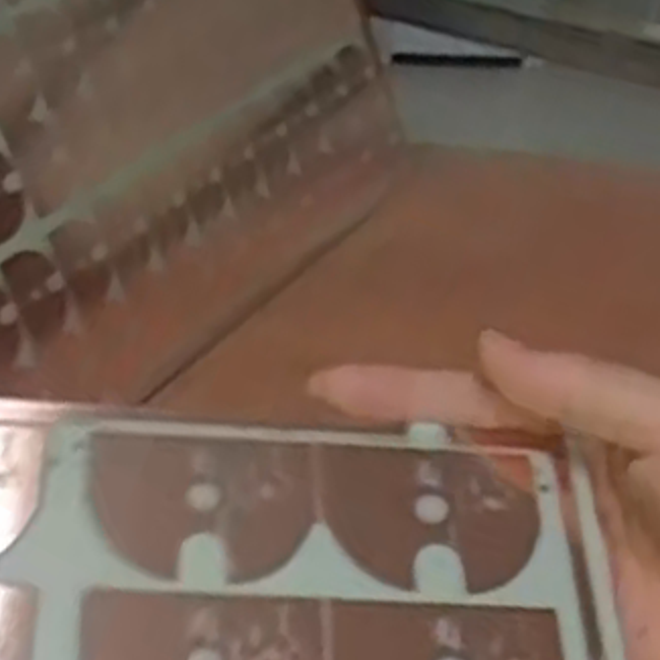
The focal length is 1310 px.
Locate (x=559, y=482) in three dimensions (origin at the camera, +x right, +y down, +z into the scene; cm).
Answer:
(6.0, 4.0, 35.6)

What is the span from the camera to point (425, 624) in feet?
1.071

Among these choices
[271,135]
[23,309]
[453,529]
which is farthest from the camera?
[271,135]

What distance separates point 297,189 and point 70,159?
0.231 meters

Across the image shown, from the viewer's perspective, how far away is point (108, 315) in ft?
2.745

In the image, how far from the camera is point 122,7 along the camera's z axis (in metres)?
0.864

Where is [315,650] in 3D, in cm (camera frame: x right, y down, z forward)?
(-0.4, 7.5, 31.5)

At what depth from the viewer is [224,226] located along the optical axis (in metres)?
0.938

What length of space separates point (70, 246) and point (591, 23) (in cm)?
47.2

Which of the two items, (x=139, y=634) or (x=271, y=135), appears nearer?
(x=139, y=634)

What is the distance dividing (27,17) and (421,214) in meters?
0.396

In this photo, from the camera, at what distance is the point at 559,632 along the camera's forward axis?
33.4cm

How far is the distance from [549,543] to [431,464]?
3.6cm

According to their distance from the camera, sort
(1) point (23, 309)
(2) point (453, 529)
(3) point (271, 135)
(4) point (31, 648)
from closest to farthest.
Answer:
1. (4) point (31, 648)
2. (2) point (453, 529)
3. (1) point (23, 309)
4. (3) point (271, 135)

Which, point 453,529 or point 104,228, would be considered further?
point 104,228

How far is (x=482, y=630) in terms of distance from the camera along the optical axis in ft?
1.077

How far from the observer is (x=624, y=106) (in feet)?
3.564

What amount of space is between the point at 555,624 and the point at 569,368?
64 millimetres

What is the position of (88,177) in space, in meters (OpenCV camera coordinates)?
(-0.155, -0.097, 0.828)

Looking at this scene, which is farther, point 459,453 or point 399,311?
point 399,311

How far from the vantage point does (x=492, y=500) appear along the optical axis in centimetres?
34.8

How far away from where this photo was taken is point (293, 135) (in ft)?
3.292

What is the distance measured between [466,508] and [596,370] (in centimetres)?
4.8
